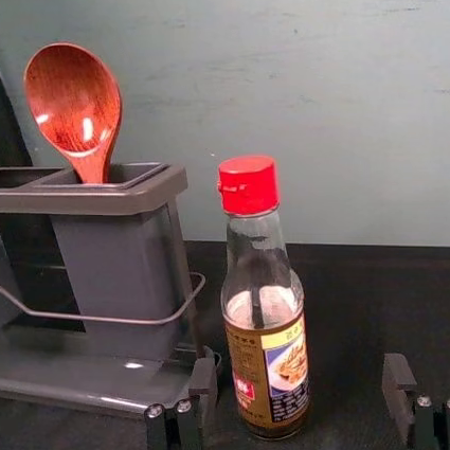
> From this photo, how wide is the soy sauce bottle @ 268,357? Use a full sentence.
To fit around the soy sauce bottle @ 268,357, the fingers should spread 0.047 m.
